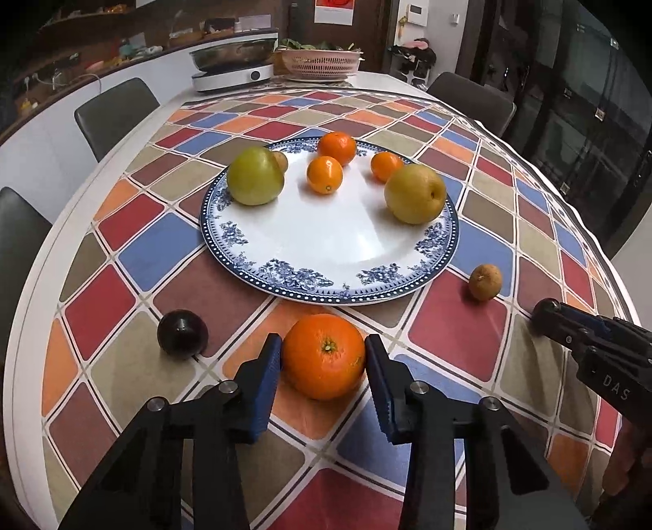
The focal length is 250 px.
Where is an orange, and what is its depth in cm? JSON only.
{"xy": [322, 356], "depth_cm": 9.9}
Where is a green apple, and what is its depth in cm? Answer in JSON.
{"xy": [254, 177], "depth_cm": 17.0}
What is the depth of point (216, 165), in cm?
24.7
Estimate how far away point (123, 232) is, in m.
0.183
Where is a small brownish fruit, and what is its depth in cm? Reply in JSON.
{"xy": [485, 282], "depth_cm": 14.4}
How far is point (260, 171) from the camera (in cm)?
17.0
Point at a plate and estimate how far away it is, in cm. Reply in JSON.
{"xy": [338, 249], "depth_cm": 17.4}
